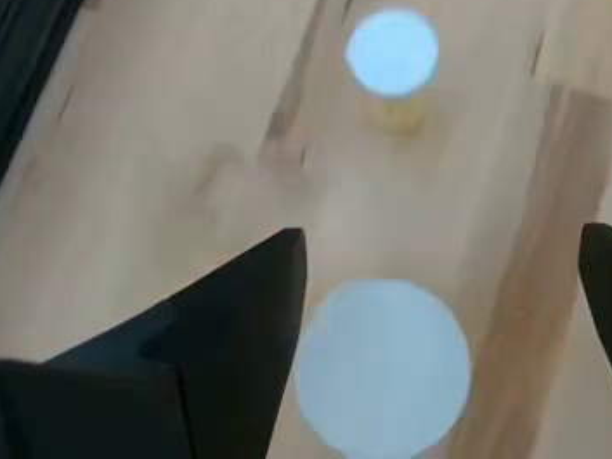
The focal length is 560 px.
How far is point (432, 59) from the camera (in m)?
0.163
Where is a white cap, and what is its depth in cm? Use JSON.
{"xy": [392, 42], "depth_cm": 16.4}
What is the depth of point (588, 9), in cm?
22.9
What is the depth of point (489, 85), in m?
0.225
